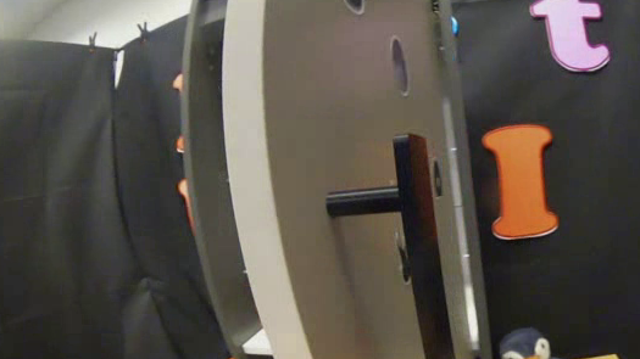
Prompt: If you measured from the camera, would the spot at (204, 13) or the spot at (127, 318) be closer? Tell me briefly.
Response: The spot at (204, 13) is nearer.

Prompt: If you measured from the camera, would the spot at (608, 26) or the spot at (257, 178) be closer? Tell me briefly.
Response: The spot at (257, 178) is nearer.

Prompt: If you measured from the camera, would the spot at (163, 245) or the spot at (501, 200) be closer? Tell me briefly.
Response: The spot at (501, 200) is nearer.

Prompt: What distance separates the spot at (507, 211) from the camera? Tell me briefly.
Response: Approximately 31.4 in.

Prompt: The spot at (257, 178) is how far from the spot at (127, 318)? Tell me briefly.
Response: Roughly 53.0 in in a straight line.

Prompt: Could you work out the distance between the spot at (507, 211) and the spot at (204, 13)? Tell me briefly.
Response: Somewhere around 29.0 in.

